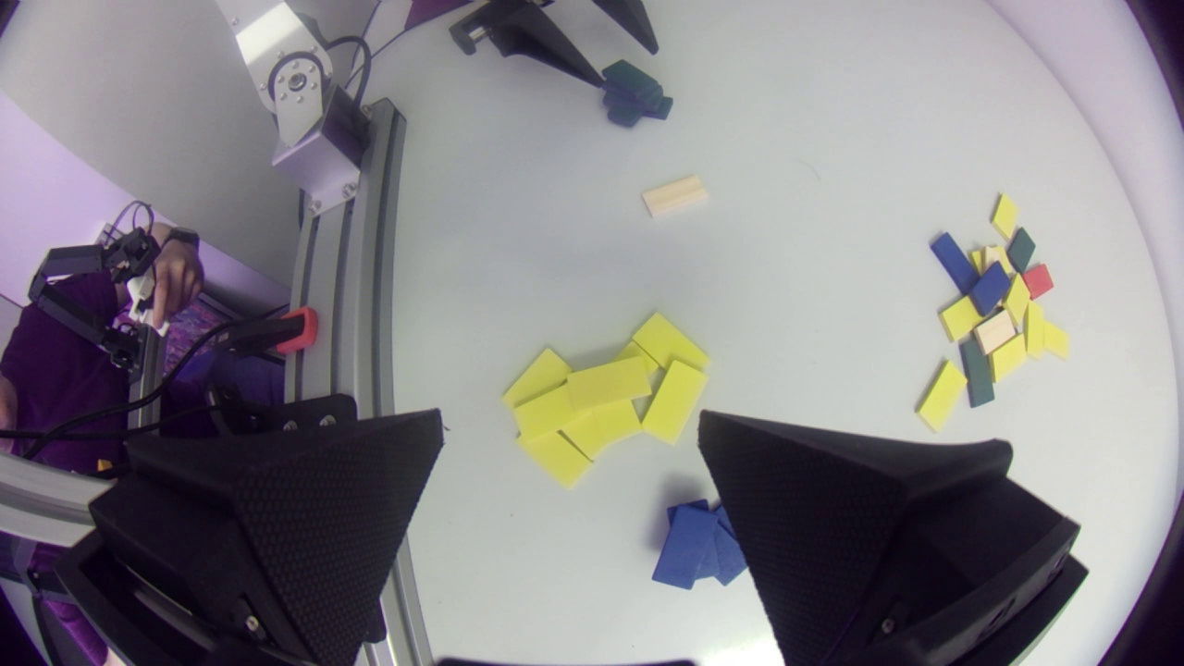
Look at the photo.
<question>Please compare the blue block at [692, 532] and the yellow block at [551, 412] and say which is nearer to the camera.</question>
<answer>The blue block.</answer>
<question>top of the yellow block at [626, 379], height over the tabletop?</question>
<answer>About 18 millimeters.</answer>
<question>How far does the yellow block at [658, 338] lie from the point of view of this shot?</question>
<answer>About 235 millimeters.</answer>
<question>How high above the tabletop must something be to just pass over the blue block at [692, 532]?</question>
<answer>About 23 millimeters.</answer>
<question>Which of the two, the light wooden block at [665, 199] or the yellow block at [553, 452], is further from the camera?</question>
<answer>The light wooden block.</answer>
